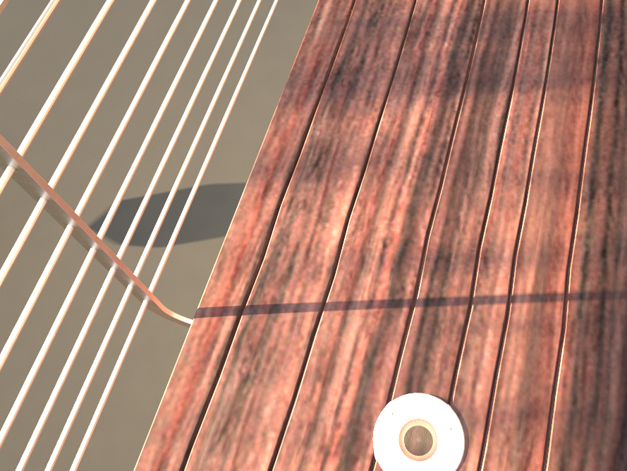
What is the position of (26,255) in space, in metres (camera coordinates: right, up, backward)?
(-4.91, -0.35, -11.22)

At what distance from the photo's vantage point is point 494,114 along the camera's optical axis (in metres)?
1.48

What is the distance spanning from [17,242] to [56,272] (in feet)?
35.9

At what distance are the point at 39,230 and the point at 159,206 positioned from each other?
2.10 meters

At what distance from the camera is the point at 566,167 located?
55.1 inches

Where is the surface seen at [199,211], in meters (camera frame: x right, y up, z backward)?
(-1.98, 0.42, -11.17)

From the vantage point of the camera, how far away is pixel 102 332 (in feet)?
34.6

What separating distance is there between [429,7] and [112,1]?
38.6 inches

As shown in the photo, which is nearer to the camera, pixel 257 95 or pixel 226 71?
pixel 226 71

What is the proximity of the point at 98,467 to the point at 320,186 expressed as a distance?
31.5 feet

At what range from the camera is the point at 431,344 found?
1259 mm

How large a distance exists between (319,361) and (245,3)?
1268 cm

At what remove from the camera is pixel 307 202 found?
1.43m

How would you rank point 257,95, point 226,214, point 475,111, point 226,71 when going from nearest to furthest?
point 226,71 → point 475,111 → point 226,214 → point 257,95

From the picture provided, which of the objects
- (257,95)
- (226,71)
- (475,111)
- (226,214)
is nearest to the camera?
(226,71)

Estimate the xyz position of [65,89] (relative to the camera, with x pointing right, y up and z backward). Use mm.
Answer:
(-4765, 2831, -12498)

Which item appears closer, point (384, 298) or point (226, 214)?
point (384, 298)

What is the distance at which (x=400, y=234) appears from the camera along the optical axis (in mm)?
1370

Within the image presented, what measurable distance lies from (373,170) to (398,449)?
0.62 m

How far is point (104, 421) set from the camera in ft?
32.8

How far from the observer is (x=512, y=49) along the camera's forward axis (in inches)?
61.6

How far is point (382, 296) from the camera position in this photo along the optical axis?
1.31 meters

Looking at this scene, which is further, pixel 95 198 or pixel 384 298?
pixel 95 198
